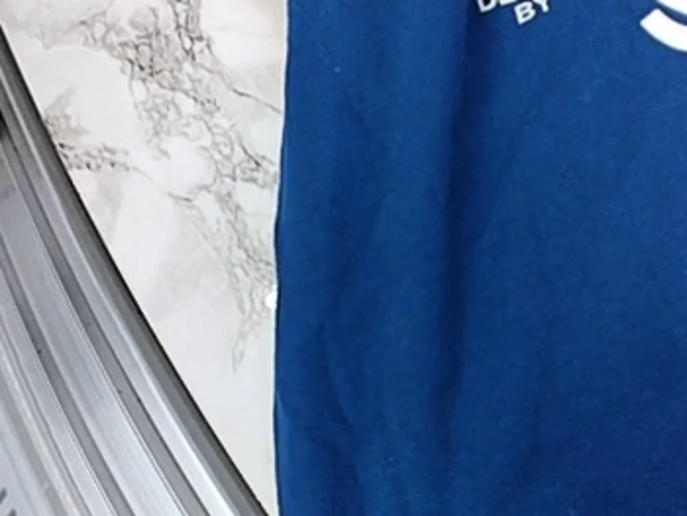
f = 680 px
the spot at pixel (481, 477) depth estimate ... 17.4 centimeters
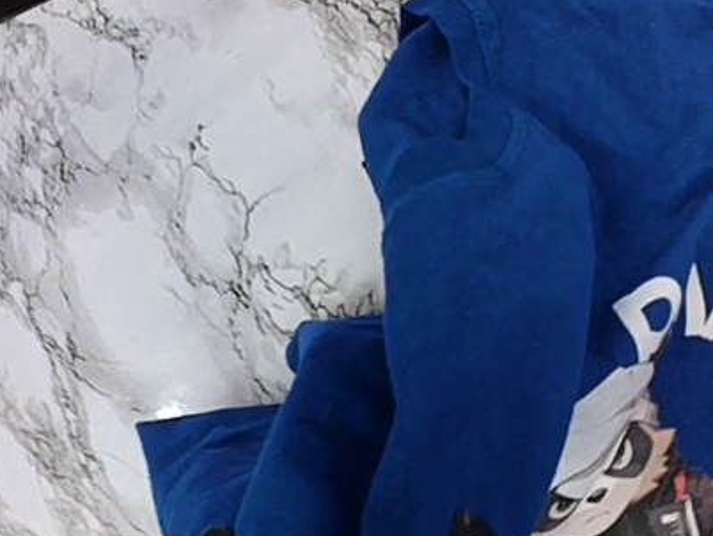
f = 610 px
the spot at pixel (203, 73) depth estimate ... 28.7 centimeters
